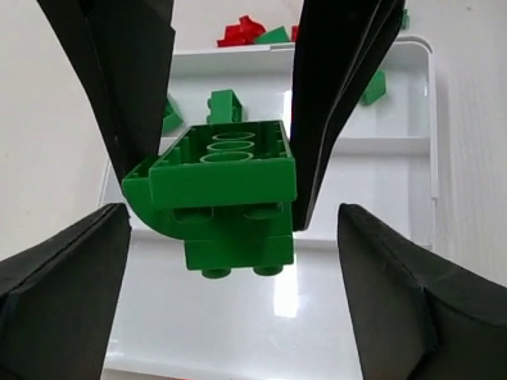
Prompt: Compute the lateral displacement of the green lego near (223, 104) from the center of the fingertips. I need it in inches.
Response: left 0.6 in

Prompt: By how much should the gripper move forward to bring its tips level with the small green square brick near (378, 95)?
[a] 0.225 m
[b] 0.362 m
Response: a

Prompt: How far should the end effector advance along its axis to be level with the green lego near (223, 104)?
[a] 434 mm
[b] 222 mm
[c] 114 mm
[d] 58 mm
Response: b

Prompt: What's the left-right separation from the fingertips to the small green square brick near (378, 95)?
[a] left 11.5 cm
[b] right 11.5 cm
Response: b

